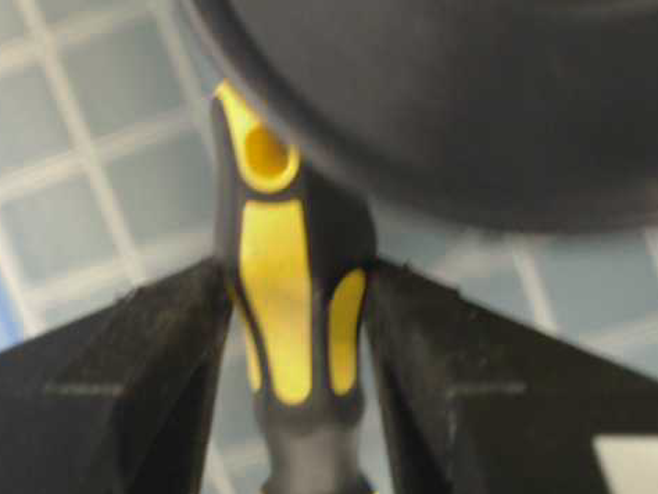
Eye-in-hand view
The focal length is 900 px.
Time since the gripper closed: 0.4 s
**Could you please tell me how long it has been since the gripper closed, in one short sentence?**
It has been 0.4 s since the gripper closed.

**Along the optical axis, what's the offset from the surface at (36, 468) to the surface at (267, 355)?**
About 6.1 cm further away.

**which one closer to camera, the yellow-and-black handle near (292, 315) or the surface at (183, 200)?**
The yellow-and-black handle near (292, 315) is nearer the lens.

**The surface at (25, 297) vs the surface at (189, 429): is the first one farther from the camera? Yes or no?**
yes

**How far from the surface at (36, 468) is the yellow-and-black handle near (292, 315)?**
I get 6.0 cm.

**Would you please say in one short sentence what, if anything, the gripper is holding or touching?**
The gripper appears to be holding a black handle with yellow inserts.

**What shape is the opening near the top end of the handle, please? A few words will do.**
Round or oval hole

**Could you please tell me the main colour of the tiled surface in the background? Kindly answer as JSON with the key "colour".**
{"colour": "blue-grey"}

